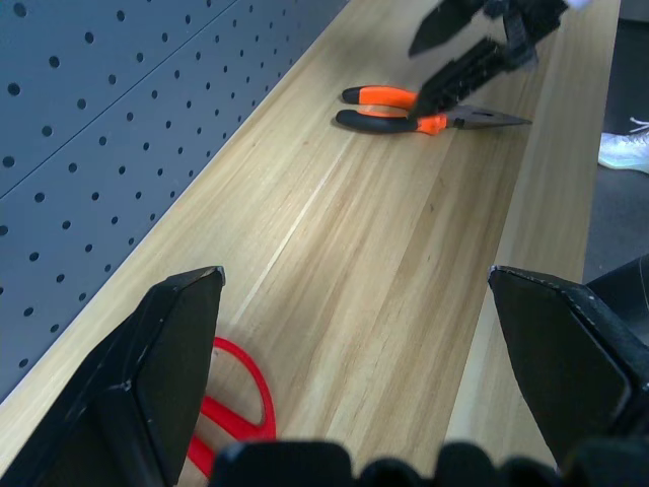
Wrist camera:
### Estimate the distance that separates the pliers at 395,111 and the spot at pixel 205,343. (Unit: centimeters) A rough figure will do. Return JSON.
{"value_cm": 32}

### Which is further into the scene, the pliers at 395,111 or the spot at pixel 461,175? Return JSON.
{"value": "pliers at 395,111"}

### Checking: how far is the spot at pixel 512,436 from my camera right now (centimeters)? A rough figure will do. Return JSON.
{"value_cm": 21}

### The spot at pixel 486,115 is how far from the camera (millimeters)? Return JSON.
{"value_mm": 336}

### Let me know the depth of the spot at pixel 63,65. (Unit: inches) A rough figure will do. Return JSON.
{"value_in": 8}

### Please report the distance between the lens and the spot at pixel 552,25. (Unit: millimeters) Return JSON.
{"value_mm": 237}

